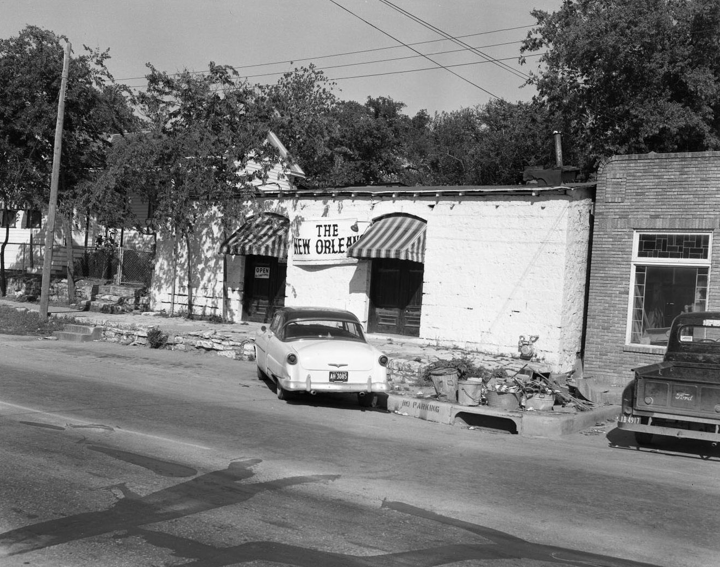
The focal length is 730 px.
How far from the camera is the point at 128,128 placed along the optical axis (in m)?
27.8

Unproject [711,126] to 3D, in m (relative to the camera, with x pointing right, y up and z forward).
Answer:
(13.17, 5.88, 27.40)

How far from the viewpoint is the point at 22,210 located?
108 ft

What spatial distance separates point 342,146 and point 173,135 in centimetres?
2550

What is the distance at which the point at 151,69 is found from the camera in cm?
2278

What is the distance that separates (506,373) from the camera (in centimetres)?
1411

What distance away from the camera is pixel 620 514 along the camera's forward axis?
6.77 m

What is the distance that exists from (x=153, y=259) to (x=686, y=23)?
2085 cm

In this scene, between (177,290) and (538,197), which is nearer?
(538,197)

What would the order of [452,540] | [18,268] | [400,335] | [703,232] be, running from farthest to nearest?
[18,268]
[400,335]
[703,232]
[452,540]

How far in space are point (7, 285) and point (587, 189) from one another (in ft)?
78.0

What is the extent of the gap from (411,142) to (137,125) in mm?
35317

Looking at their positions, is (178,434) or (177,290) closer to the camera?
(178,434)

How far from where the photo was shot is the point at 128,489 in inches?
260

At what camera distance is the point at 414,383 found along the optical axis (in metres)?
15.4

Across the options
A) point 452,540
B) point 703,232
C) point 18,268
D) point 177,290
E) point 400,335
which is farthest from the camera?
point 18,268

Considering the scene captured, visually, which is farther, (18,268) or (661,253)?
(18,268)

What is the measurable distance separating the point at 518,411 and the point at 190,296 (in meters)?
14.6

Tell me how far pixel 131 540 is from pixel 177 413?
5.53 metres

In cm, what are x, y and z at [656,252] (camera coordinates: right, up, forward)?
(655, 68, 1613)

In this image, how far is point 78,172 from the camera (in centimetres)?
2761

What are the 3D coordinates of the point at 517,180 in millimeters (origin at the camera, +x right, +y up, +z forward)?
(8822, 5765, 40851)

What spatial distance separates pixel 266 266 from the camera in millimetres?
23177
